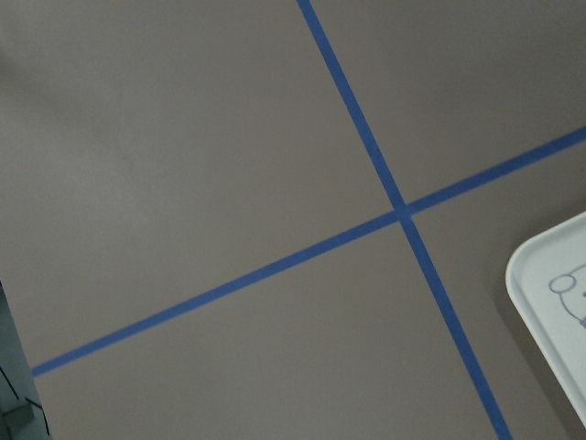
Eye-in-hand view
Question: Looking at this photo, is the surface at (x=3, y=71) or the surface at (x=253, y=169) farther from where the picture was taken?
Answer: the surface at (x=3, y=71)

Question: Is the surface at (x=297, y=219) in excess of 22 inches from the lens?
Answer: no

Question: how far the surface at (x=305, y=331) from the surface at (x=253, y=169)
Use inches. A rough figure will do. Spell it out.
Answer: six inches

